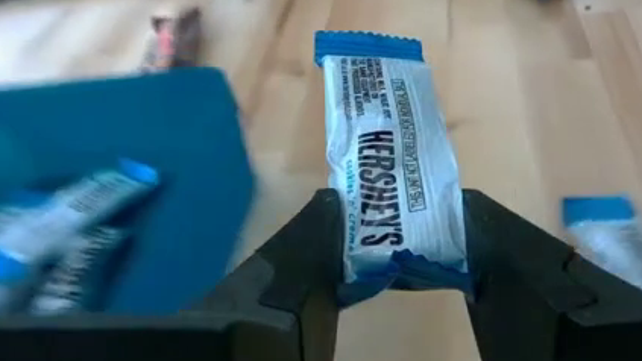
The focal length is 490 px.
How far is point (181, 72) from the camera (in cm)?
24.2
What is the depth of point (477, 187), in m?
0.238
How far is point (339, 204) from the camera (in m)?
0.100
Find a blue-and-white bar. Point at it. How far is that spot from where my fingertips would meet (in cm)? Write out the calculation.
Where the fingertips would meet: at (398, 211), depth: about 11.0 cm
Blue-and-white bar: at (387, 169), depth: about 10.9 cm
Ahead = object depth - fingertip depth = 10.9 - 11.0 = -0.1 cm
Right of the fingertips: about -0.2 cm
Down from the fingertips: about -1.0 cm
Total distance = sqrt(ahead^2 + right^2 + down^2) = sqrt((-0.1)^2 + (-0.2)^2 + (-1.0)^2) = 1.0 cm
